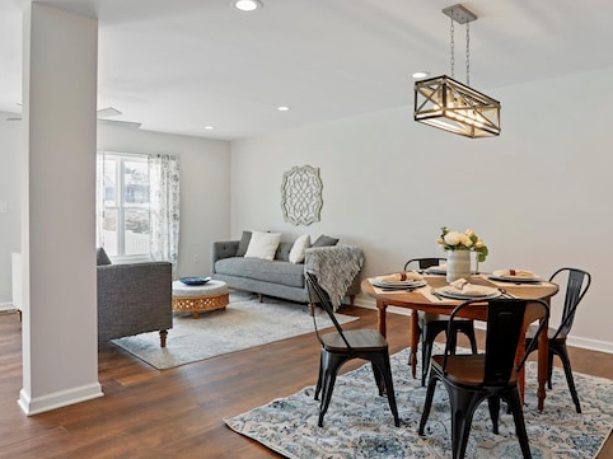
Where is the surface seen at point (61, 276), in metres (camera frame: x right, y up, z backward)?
(-1.55, -0.30, -2.83)

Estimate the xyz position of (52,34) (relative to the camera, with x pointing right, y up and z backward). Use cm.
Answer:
(-158, 121, -277)

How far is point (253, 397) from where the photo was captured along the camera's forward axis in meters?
2.99

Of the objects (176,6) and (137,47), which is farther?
(137,47)

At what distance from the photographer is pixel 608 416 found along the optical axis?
8.73 feet

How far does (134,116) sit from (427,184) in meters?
3.95

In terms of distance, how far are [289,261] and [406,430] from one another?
406 cm

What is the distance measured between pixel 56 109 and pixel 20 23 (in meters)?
0.79

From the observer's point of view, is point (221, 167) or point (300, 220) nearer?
point (300, 220)

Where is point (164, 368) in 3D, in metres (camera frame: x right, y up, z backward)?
(-1.11, -1.09, -3.52)

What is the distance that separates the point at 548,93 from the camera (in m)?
4.19

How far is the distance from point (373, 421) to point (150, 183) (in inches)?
225

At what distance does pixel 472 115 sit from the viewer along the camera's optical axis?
2789 millimetres

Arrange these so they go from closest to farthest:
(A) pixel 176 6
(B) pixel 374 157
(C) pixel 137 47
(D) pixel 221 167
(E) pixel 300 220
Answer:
(A) pixel 176 6 < (C) pixel 137 47 < (B) pixel 374 157 < (E) pixel 300 220 < (D) pixel 221 167

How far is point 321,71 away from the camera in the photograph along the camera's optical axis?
4058mm

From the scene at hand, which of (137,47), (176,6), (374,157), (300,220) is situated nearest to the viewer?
(176,6)

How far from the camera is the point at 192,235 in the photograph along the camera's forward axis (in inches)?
300

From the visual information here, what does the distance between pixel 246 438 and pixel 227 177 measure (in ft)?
19.9

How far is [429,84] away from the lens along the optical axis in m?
2.59

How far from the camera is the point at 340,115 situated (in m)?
5.88

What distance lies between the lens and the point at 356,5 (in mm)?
2715

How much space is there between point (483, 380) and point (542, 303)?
0.46m

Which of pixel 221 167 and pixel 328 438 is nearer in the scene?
pixel 328 438
